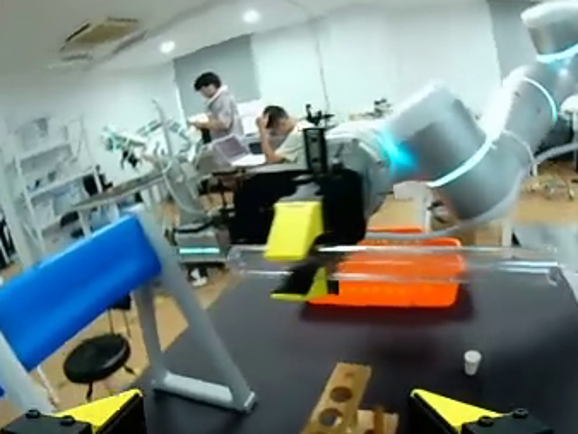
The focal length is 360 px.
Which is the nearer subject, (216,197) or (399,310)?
(399,310)

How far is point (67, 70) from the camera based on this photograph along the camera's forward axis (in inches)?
167.02

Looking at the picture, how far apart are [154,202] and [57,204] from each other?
1.693 m

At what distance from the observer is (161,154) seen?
282.3 cm

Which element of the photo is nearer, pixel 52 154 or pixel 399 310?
pixel 399 310

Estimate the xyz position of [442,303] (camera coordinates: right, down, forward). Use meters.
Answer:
(0.253, 0.135, 0.546)

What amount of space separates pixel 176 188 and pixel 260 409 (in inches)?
109.22

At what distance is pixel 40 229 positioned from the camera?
364.2 centimetres

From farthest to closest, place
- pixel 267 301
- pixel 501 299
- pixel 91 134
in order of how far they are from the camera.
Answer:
pixel 91 134
pixel 267 301
pixel 501 299

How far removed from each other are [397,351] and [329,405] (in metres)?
0.214

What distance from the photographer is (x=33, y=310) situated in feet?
0.767

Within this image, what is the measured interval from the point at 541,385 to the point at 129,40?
16.837ft

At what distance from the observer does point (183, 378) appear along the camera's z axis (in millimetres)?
466

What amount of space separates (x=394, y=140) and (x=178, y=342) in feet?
1.553

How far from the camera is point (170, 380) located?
18.29 inches

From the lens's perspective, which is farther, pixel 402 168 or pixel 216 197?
pixel 216 197

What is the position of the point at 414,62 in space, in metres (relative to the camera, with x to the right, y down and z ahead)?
(1.764, -2.225, 4.596)

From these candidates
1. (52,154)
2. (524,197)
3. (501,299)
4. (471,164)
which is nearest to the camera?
(471,164)

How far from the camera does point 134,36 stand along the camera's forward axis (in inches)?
158.39

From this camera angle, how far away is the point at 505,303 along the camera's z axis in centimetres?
51.9

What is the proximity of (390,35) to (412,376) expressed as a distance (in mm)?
5189

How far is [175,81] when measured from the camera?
6.088 metres

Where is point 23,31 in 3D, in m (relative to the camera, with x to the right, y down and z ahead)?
(-2.460, -1.889, 2.431)
